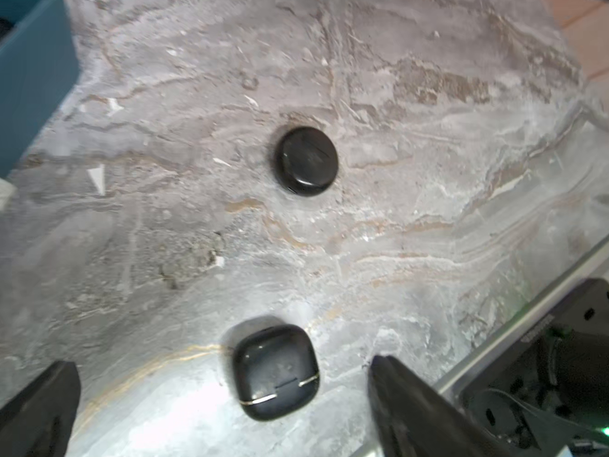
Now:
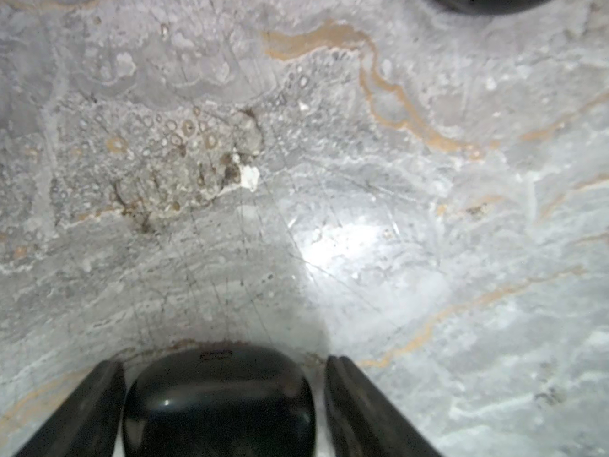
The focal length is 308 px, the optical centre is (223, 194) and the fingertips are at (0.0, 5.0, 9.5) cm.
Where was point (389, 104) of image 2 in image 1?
[274, 229]
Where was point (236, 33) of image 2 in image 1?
[212, 202]
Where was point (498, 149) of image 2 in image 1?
[321, 246]
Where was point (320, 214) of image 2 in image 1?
[251, 277]
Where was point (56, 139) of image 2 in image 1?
[135, 246]
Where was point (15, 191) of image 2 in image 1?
[113, 271]
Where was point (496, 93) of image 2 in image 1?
[315, 224]
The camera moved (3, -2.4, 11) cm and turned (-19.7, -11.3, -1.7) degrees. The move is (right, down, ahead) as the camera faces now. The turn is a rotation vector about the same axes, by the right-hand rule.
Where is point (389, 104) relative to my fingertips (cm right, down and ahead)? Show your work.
Match in image 1: (274, 229)
Lens distortion: small
With the camera's turn undone = (274, 229) rotated by (19.7, 11.3, 1.7) degrees = (342, 123)
Shift in x = 342 - 389 = -47 px
Pixels from centre = 342 - 223 = 119 px
Depth = (focal length × move right - pixels from centre × move ahead) / shift = (308 × 3 - 119 × 11) / (-47) = (924 - 1309) / (-47) = -385 / (-47) = 8.2 cm
Right of the camera = (x - centre x) × depth / focal length = (389 - 223) × 8.2 / 308 = 4.4 cm
Down from the camera = (y - centre y) × depth / focal length = (104 - 194) × 8.2 / 308 = -2.4 cm
Offset = (right, down, depth) - fingertips = (4.4, -2.4, 8.2) - (0.0, 5.0, 9.5) = (4.4, -7.4, -1.3) cm
Between the fingers? no
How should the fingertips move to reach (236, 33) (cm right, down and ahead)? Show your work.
Match in image 1: (212, 202)
Lens distortion: small, but non-square pixels can throw off triangulation
Estimated depth ≈ 8.3 cm
Right of the camera ≈ 0.4 cm
Down from the camera ≈ -4.1 cm
Offset = (right, down, depth) - fingertips = (0.4, -4.1, 8.3) - (0.0, 5.0, 9.5) = (0.4, -9.1, -1.2) cm
Between the fingers? no
